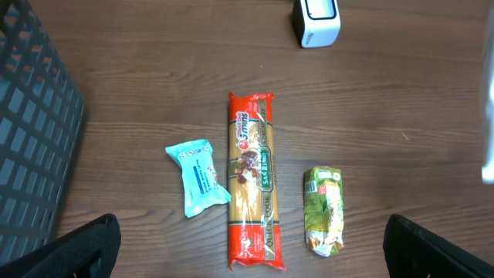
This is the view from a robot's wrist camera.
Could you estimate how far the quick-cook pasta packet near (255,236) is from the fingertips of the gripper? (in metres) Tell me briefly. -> I estimate 0.313 m.
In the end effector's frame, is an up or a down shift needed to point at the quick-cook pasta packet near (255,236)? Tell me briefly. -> The gripper should go down.
